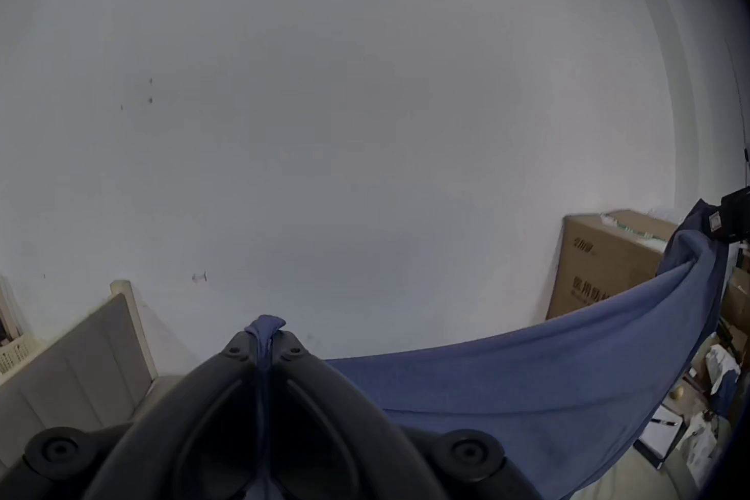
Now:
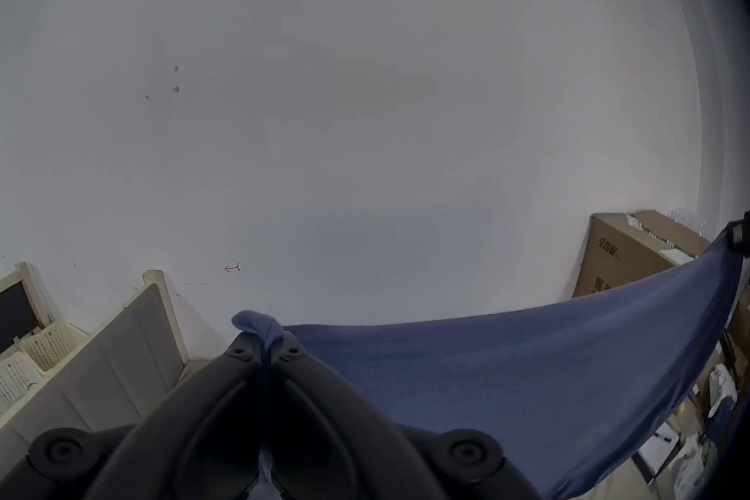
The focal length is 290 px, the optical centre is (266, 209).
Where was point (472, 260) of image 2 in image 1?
[444, 266]
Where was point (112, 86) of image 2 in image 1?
[89, 95]
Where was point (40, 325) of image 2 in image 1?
[8, 337]
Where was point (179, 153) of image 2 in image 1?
[149, 161]
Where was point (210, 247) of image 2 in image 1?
[177, 256]
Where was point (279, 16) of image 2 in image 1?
[249, 30]
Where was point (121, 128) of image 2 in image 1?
[95, 136]
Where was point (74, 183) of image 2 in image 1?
[47, 190]
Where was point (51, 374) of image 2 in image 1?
[10, 375]
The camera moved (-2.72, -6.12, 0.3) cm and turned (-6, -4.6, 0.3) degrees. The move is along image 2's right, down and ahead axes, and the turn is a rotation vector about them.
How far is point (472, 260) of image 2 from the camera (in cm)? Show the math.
Same point in image 1: (444, 266)
Lens distortion: too large to triangulate
Estimated depth ≈ 69.7 cm
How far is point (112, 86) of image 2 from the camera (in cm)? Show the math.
Same point in image 1: (89, 95)
Lens distortion: too large to triangulate
Estimated depth ≈ 76.4 cm
